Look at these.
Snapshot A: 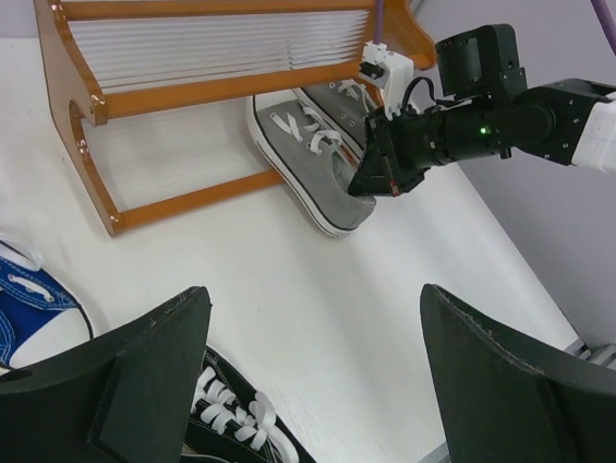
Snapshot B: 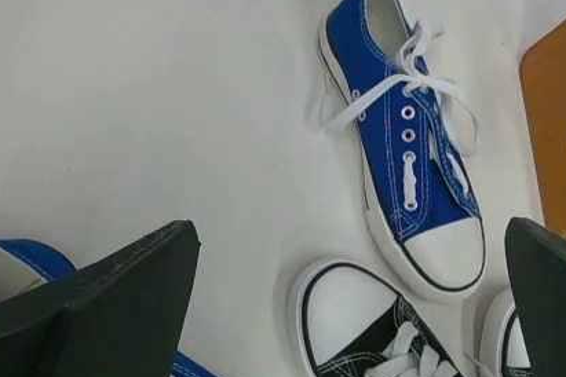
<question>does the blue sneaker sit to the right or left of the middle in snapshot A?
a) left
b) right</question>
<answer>a) left</answer>
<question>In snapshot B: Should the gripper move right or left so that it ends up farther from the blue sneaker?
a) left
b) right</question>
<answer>a) left</answer>
